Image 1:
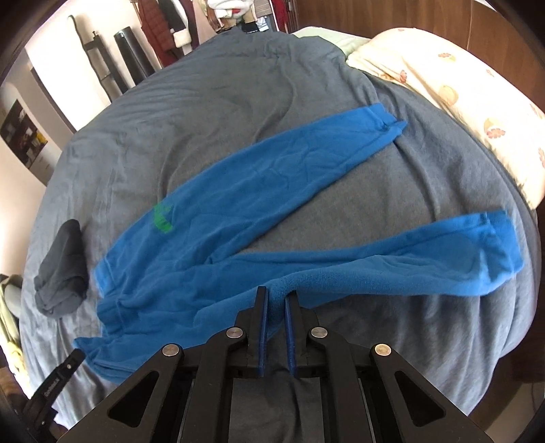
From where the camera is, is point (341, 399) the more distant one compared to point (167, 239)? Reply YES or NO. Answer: NO
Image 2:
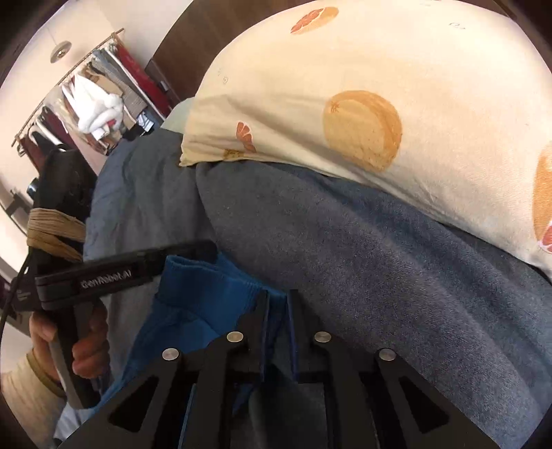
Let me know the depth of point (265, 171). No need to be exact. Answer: 8 inches
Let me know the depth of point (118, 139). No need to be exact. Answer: 36 inches
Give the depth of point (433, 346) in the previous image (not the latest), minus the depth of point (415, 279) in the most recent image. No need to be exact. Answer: 2 inches
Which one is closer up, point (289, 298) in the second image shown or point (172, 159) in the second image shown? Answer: Point (289, 298) in the second image shown
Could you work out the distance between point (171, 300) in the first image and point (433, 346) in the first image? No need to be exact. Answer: 12 inches
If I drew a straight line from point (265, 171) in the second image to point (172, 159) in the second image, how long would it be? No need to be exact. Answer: 10 inches
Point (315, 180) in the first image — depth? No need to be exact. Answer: 12 inches
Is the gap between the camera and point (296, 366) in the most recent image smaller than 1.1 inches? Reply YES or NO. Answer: NO
